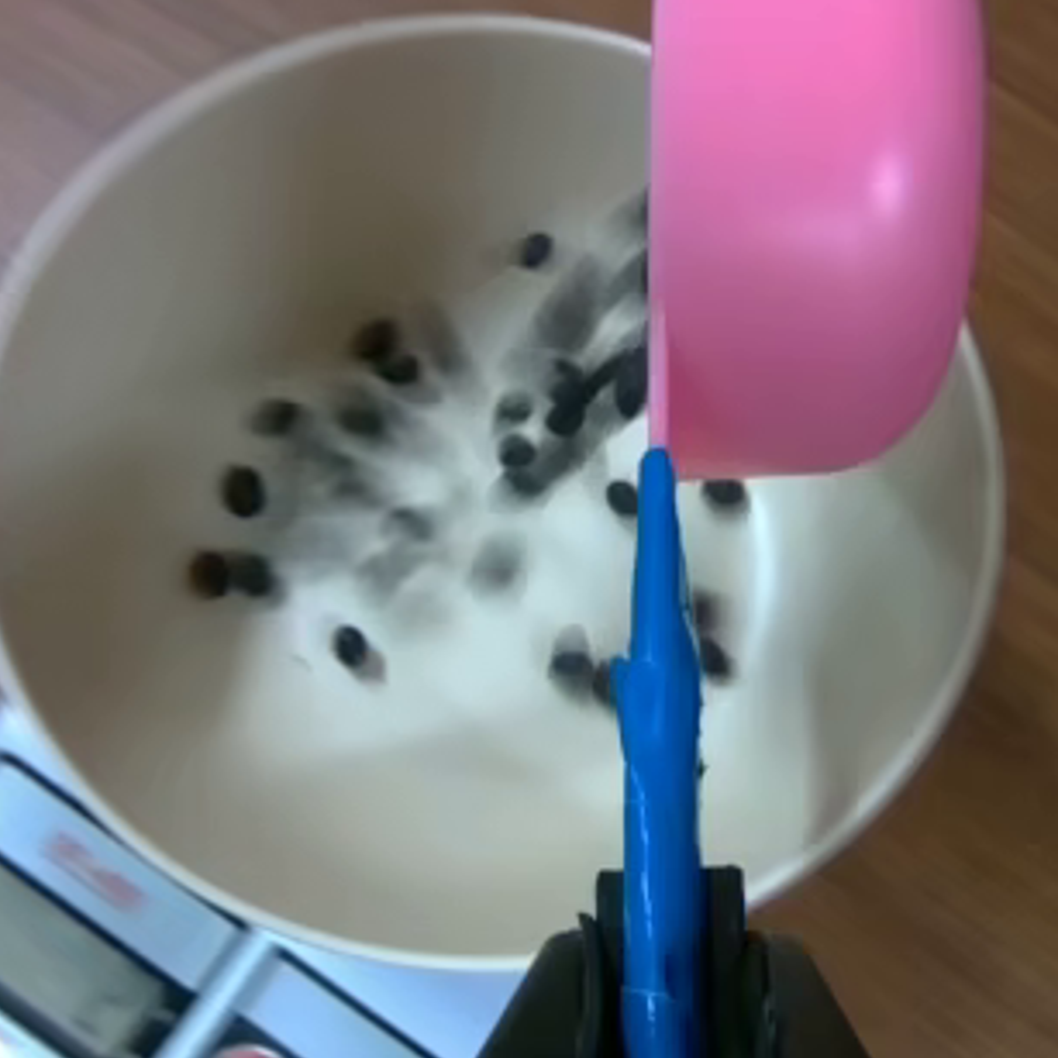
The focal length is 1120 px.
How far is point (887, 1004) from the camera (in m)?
0.264
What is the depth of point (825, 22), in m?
0.101
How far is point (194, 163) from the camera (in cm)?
19.6
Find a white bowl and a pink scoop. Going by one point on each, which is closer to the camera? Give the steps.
White bowl: at (391, 811), depth ≈ 21.7 cm
Pink scoop: at (818, 53), depth ≈ 10.1 cm
Compare the depths: 10.1 < 21.7
Answer: pink scoop
